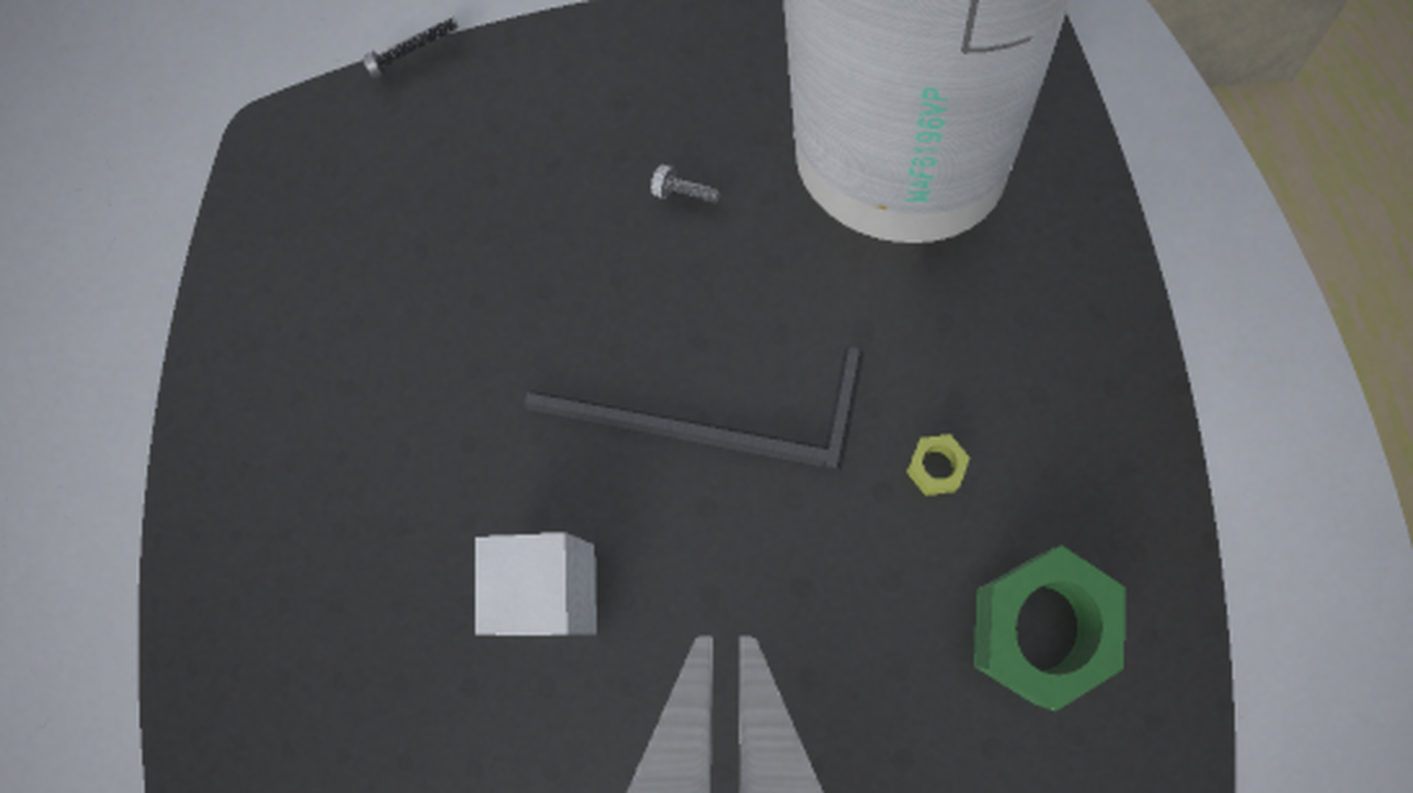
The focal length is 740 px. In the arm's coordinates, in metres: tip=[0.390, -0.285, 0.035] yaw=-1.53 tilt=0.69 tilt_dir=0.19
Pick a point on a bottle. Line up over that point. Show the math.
Bottle: at (926, 14)
Going straight down, the gripper lands at: (764, 646)
Error right in the image ≈ 0.035 m
Error up in the image ≈ 0.107 m
Image right, in the arm's axes = (cos(yaw), sin(yaw)) = (cos(-1.53), sin(-1.53)) = (0.041, -0.999)
Image up, in the arm's axes = (-sin(yaw), cos(yaw)) = (0.999, 0.041)
Move = error right * image right + error up * image up = 0.035 * (0.041, -0.999) + 0.107 * (0.999, 0.041) = (0.108, -0.031) m
Goal = tip + move = (0.390, -0.285) + (0.108, -0.031) = (0.498, -0.316) m
Length of the move = sqrt(0.108^2 + (-0.031)^2) = 0.112 m
Lined up before the move (within 0.02 m)? 0.112 >= 0.02, so no
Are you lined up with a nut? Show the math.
Nut: at (949, 453)
Going straight down, the gripper lands at: (764, 646)
Error right in the image ≈ 0.045 m
Error up in the image ≈ 0.046 m
Image right, in the arm's axes = (cos(yaw), sin(yaw)) = (cos(-1.53), sin(-1.53)) = (0.041, -0.999)
Image up, in the arm's axes = (-sin(yaw), cos(yaw)) = (0.999, 0.041)
Move = error right * image right + error up * image up = 0.045 * (0.041, -0.999) + 0.046 * (0.999, 0.041) = (0.048, -0.043) m
Goal = tip + move = (0.390, -0.285) + (0.048, -0.043) = (0.438, -0.328) m
Length of the move = sqrt(0.048^2 + (-0.043)^2) = 0.064 m
Lined up (within 0.02 m)? 0.064 >= 0.02, so no
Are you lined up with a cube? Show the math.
Cube: at (536, 585)
Going straight down, the gripper lands at: (764, 646)
Error right in the image ≈ -0.050 m
Error up in the image ≈ 0.013 m
Image right, in the arm's axes = (cos(yaw), sin(yaw)) = (cos(-1.53), sin(-1.53)) = (0.041, -0.999)
Image up, in the arm's axes = (-sin(yaw), cos(yaw)) = (0.999, 0.041)
Move = error right * image right + error up * image up = -0.050 * (0.041, -0.999) + 0.013 * (0.999, 0.041) = (0.011, 0.050) m
Goal = tip + move = (0.390, -0.285) + (0.011, 0.050) = (0.401, -0.235) m
Length of the move = sqrt(0.011^2 + 0.050^2) = 0.051 m
Lined up (within 0.02 m)? 0.051 >= 0.02, so no
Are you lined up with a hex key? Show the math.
Hex key: at (724, 435)
Going straight down, the gripper lands at: (764, 646)
Error right in the image ≈ -0.010 m
Error up in the image ≈ 0.051 m
Image right, in the arm's axes = (cos(yaw), sin(yaw)) = (cos(-1.53), sin(-1.53)) = (0.041, -0.999)
Image up, in the arm's axes = (-sin(yaw), cos(yaw)) = (0.999, 0.041)
Move = error right * image right + error up * image up = -0.010 * (0.041, -0.999) + 0.051 * (0.999, 0.041) = (0.051, 0.012) m
Goal = tip + move = (0.390, -0.285) + (0.051, 0.012) = (0.441, -0.273) m
Length of the move = sqrt(0.051^2 + 0.012^2) = 0.052 m
Lined up (within 0.02 m)? 0.052 >= 0.02, so no
